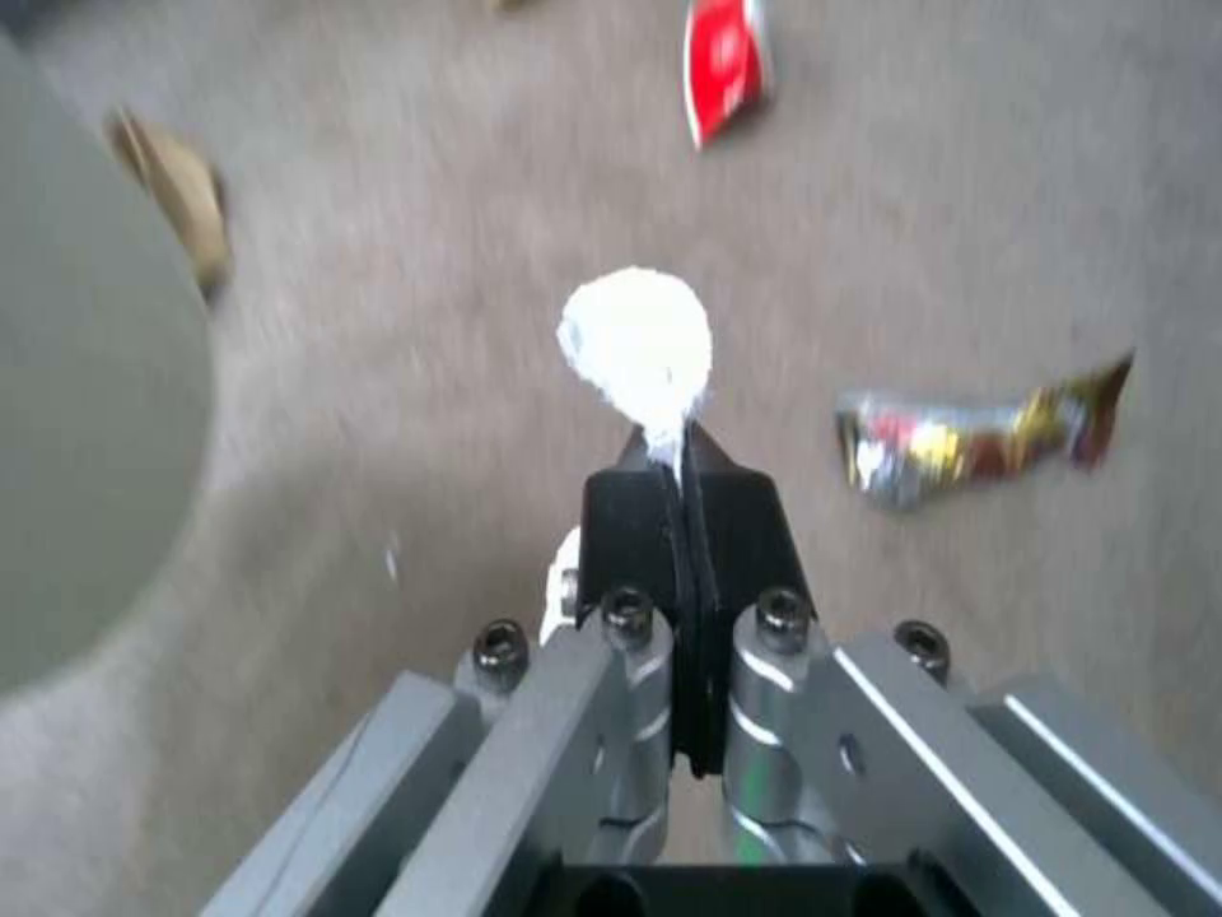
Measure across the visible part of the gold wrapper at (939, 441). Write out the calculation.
Actual size ≈ 19.4 cm
Endpoints: (843, 456), (1115, 416)
Size in pixels = √((1115 − 843)² + (456 − 416)²) = 275 px
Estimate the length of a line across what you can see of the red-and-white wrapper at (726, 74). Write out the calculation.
Actual size ≈ 8.1 cm
Endpoints: (685, 74), (770, 74)
Size in pixels = 770 − 685 = 85 px
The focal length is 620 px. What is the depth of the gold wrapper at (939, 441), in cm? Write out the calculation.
Depth = focal length × actual size / size in pixels = 620 × 19.4 / 275 = 43.7 cm
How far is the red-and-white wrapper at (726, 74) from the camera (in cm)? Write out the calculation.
Depth = focal length × actual size / size in pixels = 620 × 8.1 / 85 = 59.1 cm
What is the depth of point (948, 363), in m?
0.45
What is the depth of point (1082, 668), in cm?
35.4
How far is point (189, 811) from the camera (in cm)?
34.9
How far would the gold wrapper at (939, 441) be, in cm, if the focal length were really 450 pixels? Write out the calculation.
Depth = focal length × actual size / size in pixels = 450 × 19.4 / 275 = 31.7 cm
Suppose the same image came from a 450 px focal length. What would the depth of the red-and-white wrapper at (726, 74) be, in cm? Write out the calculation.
Depth = focal length × actual size / size in pixels = 450 × 8.1 / 85 = 42.9 cm
